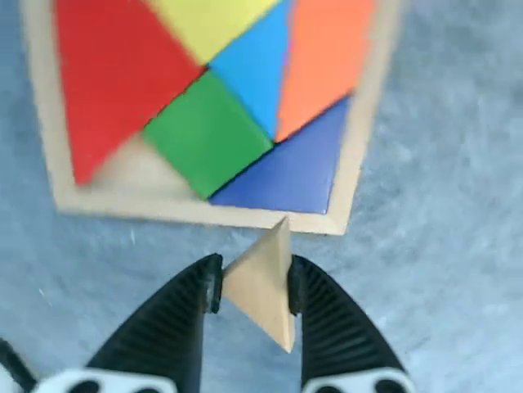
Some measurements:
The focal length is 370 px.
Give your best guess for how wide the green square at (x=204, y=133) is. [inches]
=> 1.4 in.
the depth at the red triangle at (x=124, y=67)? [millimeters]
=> 125 mm.
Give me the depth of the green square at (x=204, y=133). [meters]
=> 0.134 m.
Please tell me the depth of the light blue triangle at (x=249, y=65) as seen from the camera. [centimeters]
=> 12.4 cm.
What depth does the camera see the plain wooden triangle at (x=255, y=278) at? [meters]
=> 0.119 m.
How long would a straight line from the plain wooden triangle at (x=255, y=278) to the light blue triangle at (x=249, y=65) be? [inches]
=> 2.8 in.
